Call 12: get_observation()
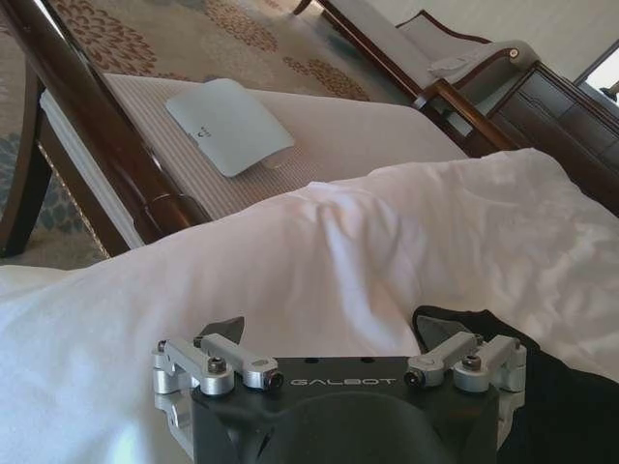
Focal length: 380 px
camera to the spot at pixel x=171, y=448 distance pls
~6.4 in
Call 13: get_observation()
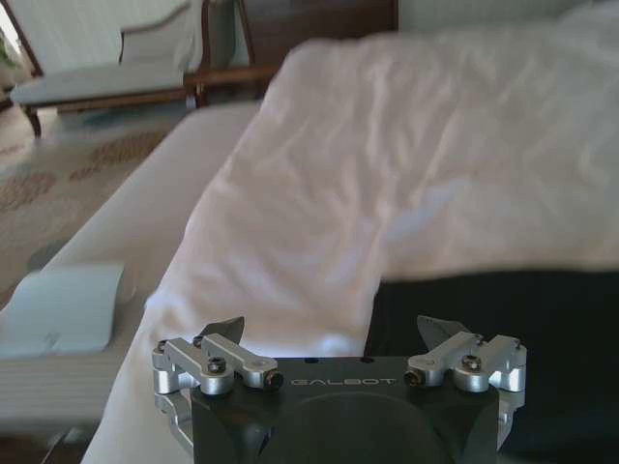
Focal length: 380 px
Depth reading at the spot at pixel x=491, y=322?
~12.4 in
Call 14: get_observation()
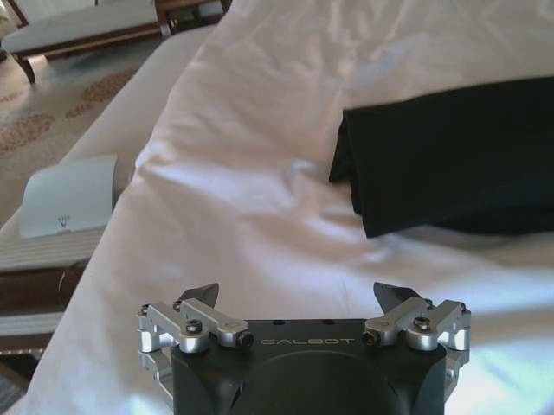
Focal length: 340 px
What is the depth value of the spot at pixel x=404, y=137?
~12.0 in
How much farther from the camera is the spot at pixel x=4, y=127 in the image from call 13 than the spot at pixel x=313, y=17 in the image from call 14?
104.1 in
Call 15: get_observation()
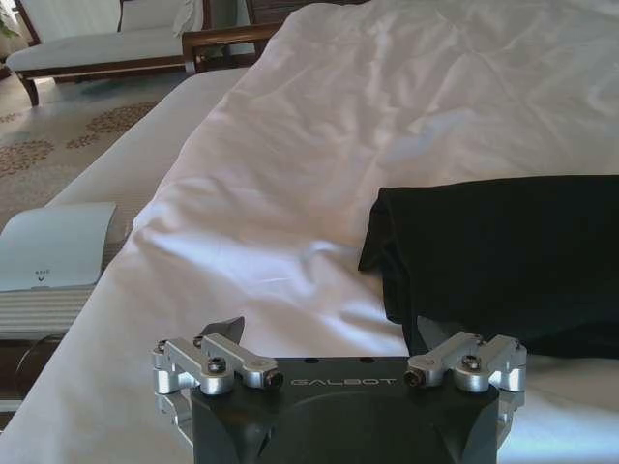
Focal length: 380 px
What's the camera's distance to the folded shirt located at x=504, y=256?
~10.9 in
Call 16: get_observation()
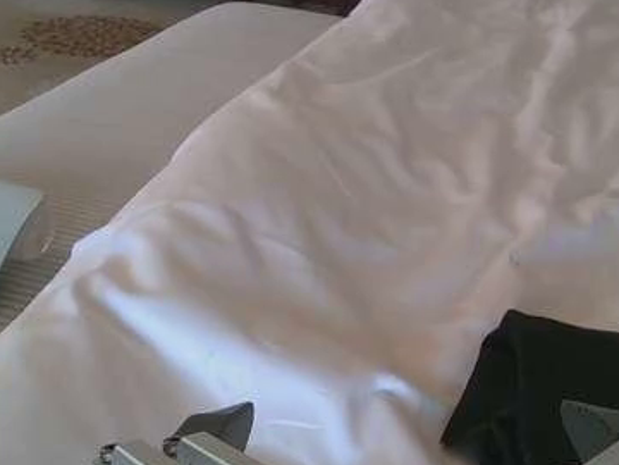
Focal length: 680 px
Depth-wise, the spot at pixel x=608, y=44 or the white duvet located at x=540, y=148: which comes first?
the white duvet located at x=540, y=148
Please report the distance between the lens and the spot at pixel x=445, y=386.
~13.6 in
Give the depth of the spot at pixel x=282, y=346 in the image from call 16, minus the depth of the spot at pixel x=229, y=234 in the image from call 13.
-4.2 in
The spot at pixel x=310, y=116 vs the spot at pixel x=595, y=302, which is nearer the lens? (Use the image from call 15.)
the spot at pixel x=595, y=302
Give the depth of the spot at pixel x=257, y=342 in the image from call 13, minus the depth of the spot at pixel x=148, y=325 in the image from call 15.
3.3 in
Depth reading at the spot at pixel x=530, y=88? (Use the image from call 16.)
~29.2 in
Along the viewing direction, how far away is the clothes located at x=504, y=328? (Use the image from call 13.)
~12.2 in
